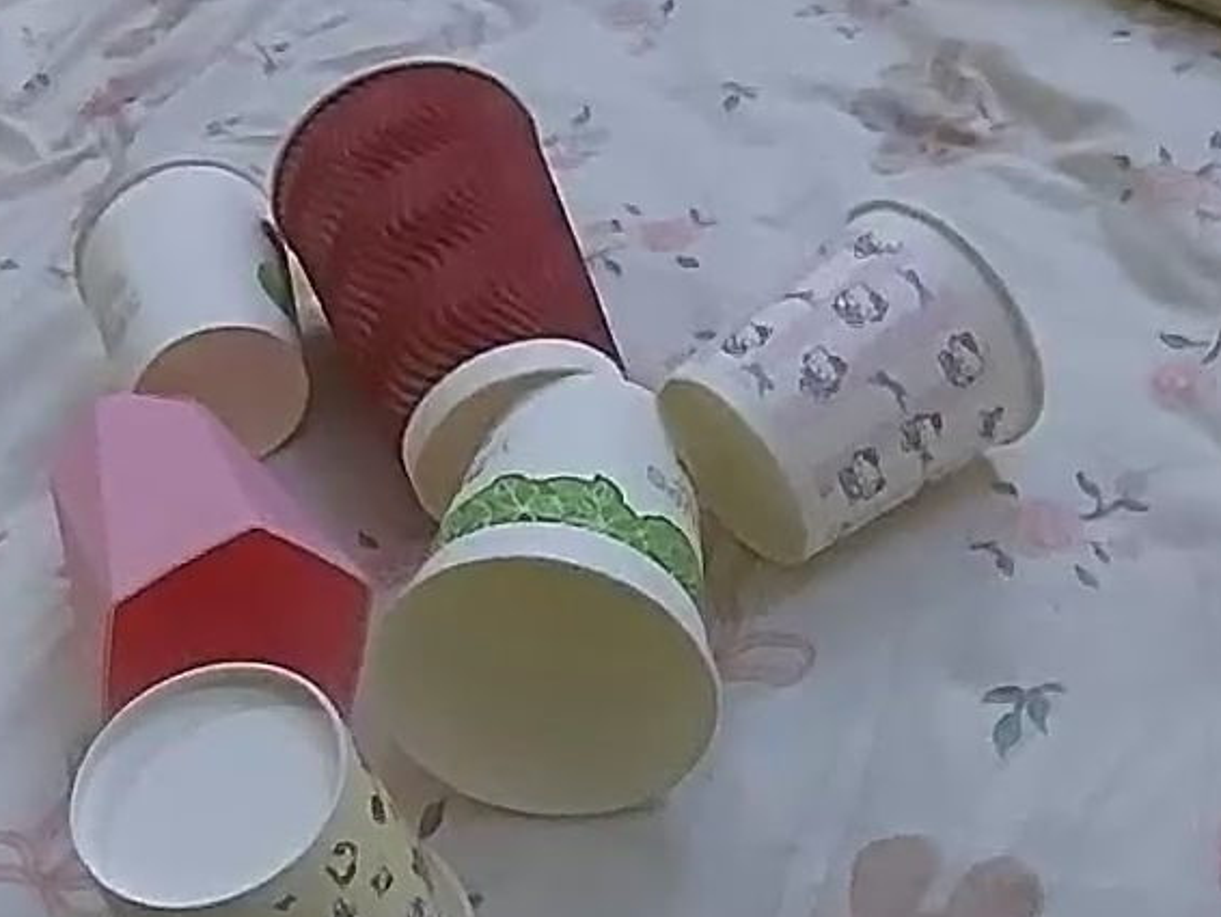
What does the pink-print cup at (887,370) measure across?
2.2 inches
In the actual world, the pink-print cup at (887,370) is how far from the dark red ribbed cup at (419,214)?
5.3 inches
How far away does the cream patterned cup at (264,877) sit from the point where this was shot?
8.4 inches
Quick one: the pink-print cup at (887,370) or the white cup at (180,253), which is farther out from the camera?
The white cup
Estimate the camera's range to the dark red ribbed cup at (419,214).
13.3 inches
